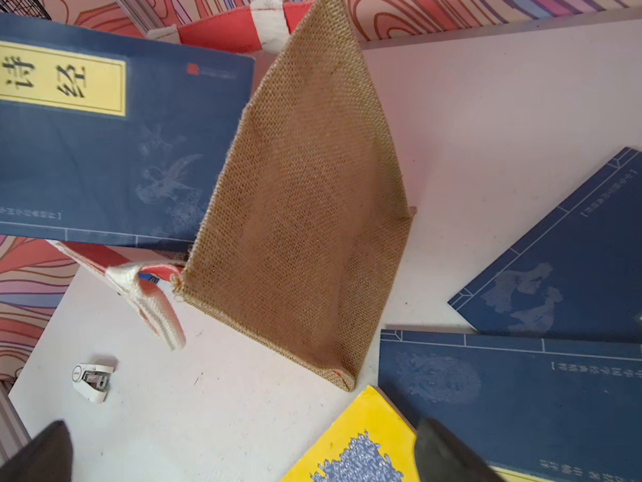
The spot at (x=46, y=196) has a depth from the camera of 20.7cm.
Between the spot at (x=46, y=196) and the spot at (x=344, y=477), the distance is 31.3cm.
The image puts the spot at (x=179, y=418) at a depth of 39.9cm.
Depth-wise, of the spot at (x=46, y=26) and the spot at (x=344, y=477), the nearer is the spot at (x=46, y=26).
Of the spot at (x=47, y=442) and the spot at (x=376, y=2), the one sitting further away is the spot at (x=376, y=2).
